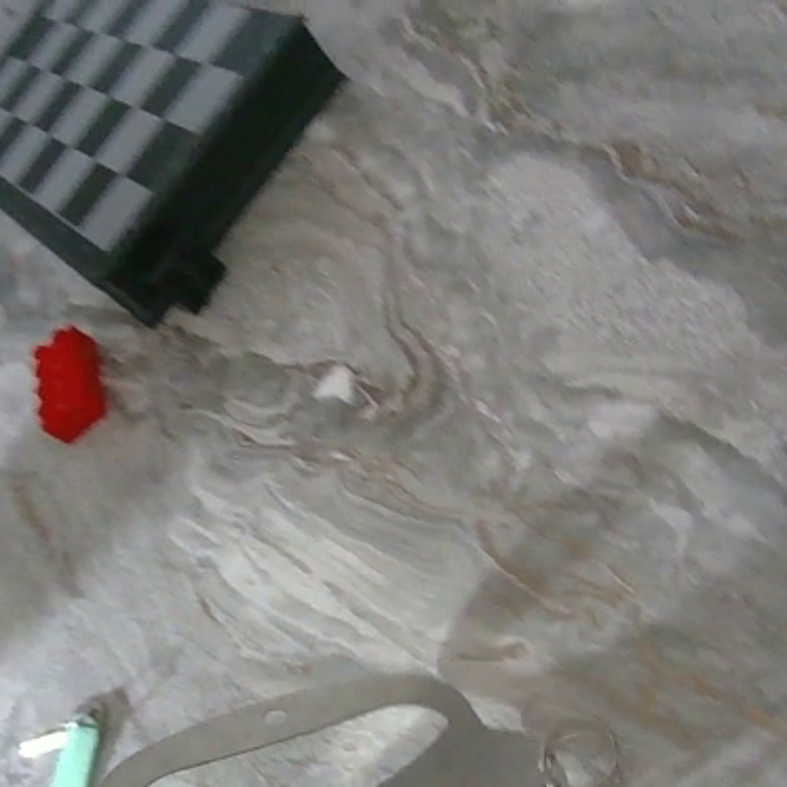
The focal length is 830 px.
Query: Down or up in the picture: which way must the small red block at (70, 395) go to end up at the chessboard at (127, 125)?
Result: up
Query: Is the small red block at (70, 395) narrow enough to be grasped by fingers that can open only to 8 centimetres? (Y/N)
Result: Y
